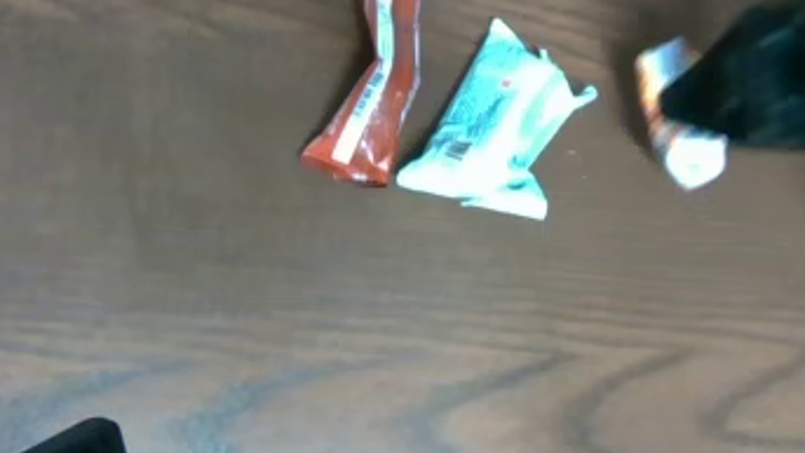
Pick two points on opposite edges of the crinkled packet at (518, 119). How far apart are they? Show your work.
Actual size: about 10.3 cm
Edge pixels: (465, 206), (552, 64)
Size in pixels = sqrt((552 - 465)^2 + (206 - 64)^2) = 167 px
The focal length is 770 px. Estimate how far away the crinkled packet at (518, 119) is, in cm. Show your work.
Depth = focal length * actual size / size in pixels = 770 * 10.3 / 167 = 47.5 cm
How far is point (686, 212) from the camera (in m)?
0.513
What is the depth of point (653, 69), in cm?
48.6
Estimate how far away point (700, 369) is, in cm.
49.0
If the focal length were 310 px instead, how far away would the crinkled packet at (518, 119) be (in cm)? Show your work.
Depth = focal length * actual size / size in pixels = 310 * 10.3 / 167 = 19.1 cm
